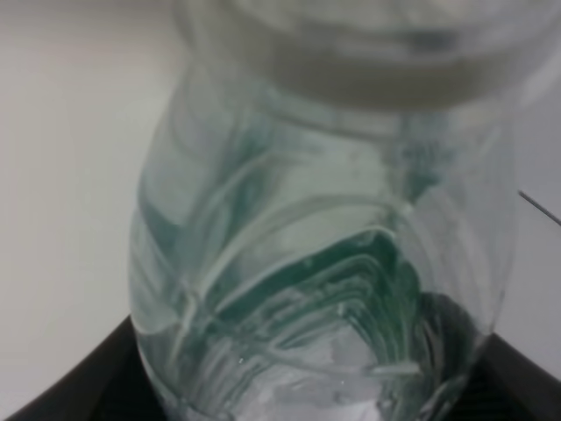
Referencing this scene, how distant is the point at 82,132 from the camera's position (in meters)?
0.229

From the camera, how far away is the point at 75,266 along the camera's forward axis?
0.262m

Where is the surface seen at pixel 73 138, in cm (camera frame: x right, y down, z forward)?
(-8.8, -3.1, 22.7)

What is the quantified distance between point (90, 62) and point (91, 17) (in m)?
0.018

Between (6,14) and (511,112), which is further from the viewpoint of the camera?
(511,112)

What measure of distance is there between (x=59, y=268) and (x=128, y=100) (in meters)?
0.089

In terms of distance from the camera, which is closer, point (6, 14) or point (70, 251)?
point (6, 14)

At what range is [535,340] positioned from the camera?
309 millimetres

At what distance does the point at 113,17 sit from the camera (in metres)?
0.209

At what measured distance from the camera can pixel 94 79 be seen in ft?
0.717

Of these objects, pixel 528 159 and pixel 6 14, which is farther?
pixel 528 159

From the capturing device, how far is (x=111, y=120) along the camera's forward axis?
0.234m

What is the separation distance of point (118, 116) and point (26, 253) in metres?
0.077

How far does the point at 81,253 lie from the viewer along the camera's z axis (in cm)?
26.0

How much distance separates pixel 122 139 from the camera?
0.242 metres

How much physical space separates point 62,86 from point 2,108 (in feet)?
0.078

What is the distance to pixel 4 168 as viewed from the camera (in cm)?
21.7

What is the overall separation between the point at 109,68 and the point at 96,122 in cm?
2.4

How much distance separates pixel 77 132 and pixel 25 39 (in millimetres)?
46

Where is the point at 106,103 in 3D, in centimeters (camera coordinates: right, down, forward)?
(-7.5, -4.6, 22.9)

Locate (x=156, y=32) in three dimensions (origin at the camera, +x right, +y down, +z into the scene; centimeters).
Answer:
(-5.2, -7.4, 22.3)
